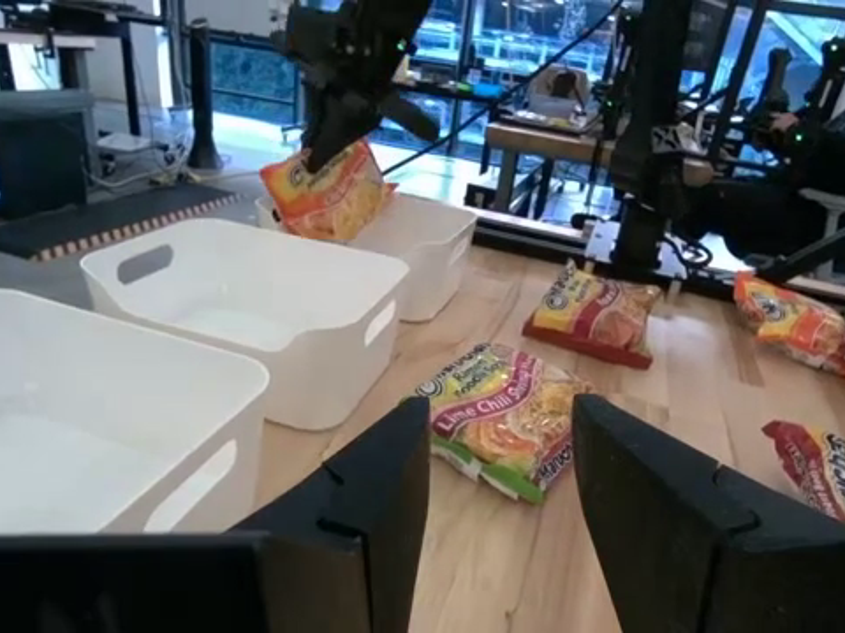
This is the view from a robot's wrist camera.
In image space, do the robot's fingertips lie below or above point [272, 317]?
below

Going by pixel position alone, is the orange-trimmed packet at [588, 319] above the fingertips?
yes

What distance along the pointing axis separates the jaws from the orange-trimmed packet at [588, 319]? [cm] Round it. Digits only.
39

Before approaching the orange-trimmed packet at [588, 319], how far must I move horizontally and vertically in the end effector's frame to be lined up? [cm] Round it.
right: 12, down: 12

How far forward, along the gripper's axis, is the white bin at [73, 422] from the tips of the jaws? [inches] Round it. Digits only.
8

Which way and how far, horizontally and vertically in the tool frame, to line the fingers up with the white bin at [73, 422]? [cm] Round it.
left: 23, down: 12

